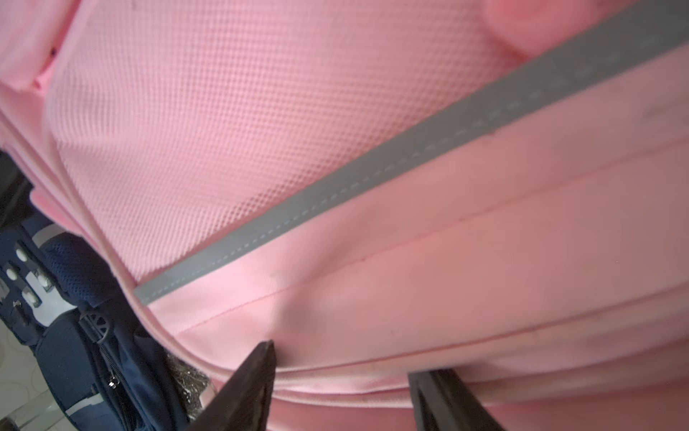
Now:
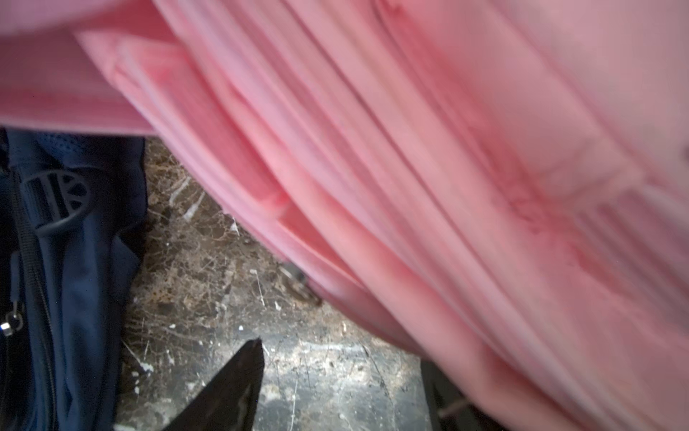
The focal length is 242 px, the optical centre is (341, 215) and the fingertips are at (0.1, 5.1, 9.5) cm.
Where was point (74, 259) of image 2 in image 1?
[122, 353]
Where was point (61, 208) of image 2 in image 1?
[99, 333]
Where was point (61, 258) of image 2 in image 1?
[115, 352]
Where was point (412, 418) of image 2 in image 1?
out of view
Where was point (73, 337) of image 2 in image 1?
[136, 389]
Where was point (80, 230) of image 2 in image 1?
[115, 338]
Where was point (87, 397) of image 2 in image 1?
[157, 414]
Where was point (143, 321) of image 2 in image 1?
[176, 367]
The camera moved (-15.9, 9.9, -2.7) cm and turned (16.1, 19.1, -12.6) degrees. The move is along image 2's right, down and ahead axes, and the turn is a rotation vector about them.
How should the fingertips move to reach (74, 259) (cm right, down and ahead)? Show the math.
In image 1: (122, 353)
Lens distortion: small
Corrected for the turn = (122, 353) rotated by (-16.1, -19.1, 12.6) degrees = (-318, 491)
Parallax in x = -318 - 74 = -392 px
Pixels from centre = -318 - 341 = -659 px
Depth = (focal length × move right - pixels from centre × move ahead) / parallax = (242 × (-15.9) - (-659) × (-2.7)) / (-392) = (-3847.8 - 1779.3) / (-392) = -5627.1 / (-392) = 14.4 cm
Right of the camera ≈ -16.0 cm
Down from the camera ≈ 2.5 cm
From the fingertips = (right, down, depth) - fingertips = (-16.0, 2.5, 14.4) - (0.1, 5.1, 9.5) = (-16.1, -2.6, 4.9) cm
Between the fingers? no
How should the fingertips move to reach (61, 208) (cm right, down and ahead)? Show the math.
In image 1: (99, 333)
Lens distortion: small
Corrected for the turn = (99, 333) rotated by (-16.1, -19.1, 12.6) degrees = (-359, 440)
Parallax in x = -359 - 61 = -420 px
Pixels from centre = -359 - 341 = -700 px
Depth = (focal length × move right - pixels from centre × move ahead) / parallax = (242 × (-15.9) - (-700) × (-2.7)) / (-420) = (-3847.8 - 1890) / (-420) = -5737.8 / (-420) = 13.7 cm
Right of the camera = (x - centre x) × depth / focal length = (61 - 341) × 13.7 / 242 = -15.9 cm
Down from the camera = (y - centre y) × depth / focal length = (208 - 215) × 13.7 / 242 = -0.4 cm
From the fingertips = (right, down, depth) - fingertips = (-15.9, -0.4, 13.7) - (0.1, 5.1, 9.5) = (-16.0, -5.5, 4.2) cm
Between the fingers? no
